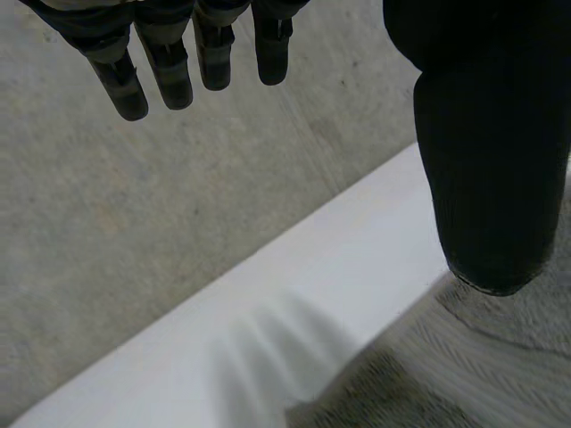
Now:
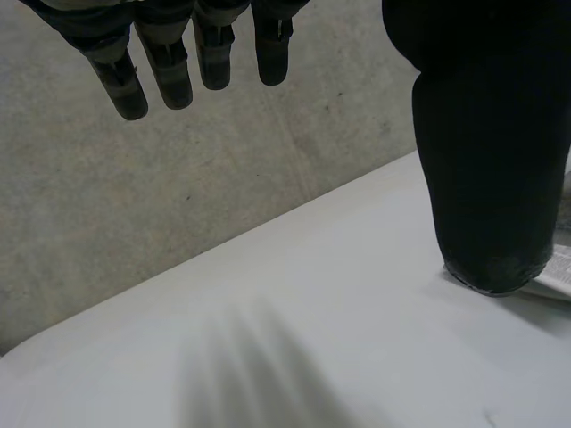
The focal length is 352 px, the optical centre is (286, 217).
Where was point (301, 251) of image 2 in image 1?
[356, 258]
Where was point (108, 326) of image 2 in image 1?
[121, 391]
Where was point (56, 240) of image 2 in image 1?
[43, 286]
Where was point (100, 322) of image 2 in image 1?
[110, 384]
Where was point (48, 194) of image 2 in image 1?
[24, 232]
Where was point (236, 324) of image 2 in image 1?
[303, 379]
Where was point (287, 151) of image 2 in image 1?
[304, 139]
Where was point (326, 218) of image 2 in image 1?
[372, 211]
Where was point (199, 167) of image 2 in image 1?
[204, 172]
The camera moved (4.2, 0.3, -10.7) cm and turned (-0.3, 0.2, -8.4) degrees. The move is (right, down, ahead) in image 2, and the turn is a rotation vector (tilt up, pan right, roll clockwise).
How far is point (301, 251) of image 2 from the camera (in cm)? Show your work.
Match in image 1: (356, 258)
Lens distortion: small
Corrected for the turn = (356, 258) rotated by (0.3, -0.2, 8.4) degrees = (348, 266)
Shift in x = 348 - 301 = 47 px
Pixels from centre = 348 - 286 = 62 px
Depth = (focal length * move right - pixels from centre * move ahead) / shift = (352 * 4.2 - 62 * (-10.7)) / 47 = (1478.4 - (-663.4)) / 47 = 2141.8 / 47 = 45.6 cm
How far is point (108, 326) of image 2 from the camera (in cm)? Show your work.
Match in image 1: (121, 391)
Lens distortion: small
Corrected for the turn = (121, 391) rotated by (0.3, -0.2, 8.4) degrees = (96, 363)
Shift in y = 363 - 326 = 37 px
Pixels from centre = 363 - 217 = 146 px
Depth = (focal length * move down - pixels from centre * move ahead) / shift = (352 * 0.3 - 146 * (-10.7)) / 37 = (105.6 - (-1562.2)) / 37 = 1667.8 / 37 = 45.1 cm
